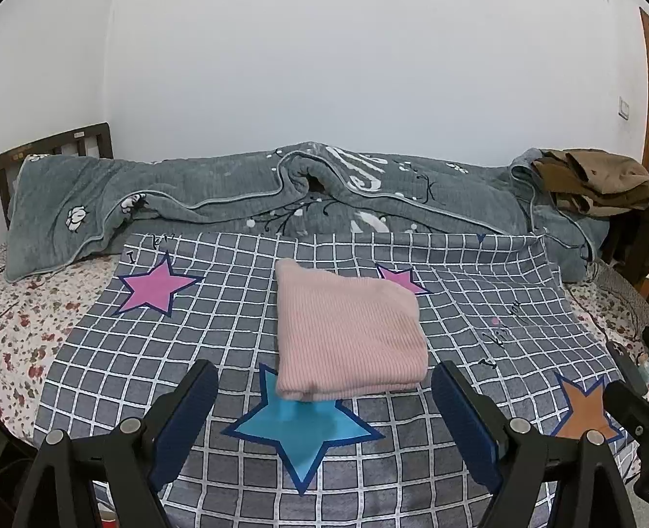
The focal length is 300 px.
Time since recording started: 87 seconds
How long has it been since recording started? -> 87 seconds
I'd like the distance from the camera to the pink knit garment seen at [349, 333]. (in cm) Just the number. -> 35.8
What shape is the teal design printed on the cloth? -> It is a five-pointed star.
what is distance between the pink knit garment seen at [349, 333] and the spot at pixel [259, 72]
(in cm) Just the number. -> 92.9
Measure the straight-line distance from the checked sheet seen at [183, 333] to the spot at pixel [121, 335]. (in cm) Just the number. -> 10.9
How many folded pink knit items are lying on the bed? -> There is one.
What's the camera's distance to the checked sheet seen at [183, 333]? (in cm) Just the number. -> 40.9
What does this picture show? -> A folded pink knit item lies on a grey and white checked cloth on a bed, with a rumpled grey-green blanket behind it and black gripper jaws in the foreground.
